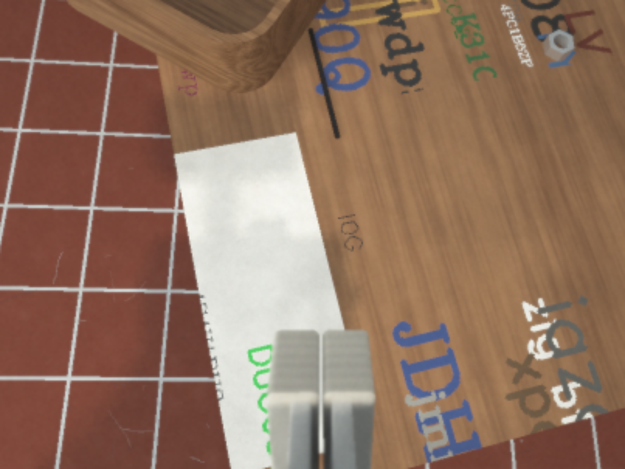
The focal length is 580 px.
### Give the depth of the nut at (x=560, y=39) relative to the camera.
0.374 m

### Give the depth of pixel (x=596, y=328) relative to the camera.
0.323 m

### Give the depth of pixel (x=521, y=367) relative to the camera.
0.314 m

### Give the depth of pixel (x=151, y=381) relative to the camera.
0.302 m

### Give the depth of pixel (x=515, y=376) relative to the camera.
0.312 m

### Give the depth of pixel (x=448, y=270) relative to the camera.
0.328 m

